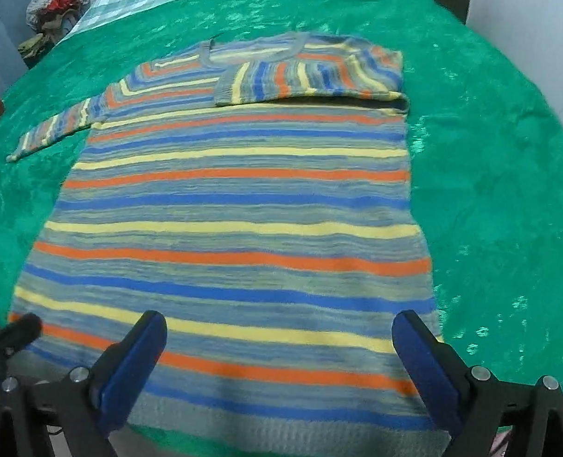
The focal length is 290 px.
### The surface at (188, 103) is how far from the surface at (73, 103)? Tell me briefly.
roughly 0.304 meters

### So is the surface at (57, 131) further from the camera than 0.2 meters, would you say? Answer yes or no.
yes

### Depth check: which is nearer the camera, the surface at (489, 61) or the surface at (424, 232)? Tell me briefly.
the surface at (424, 232)

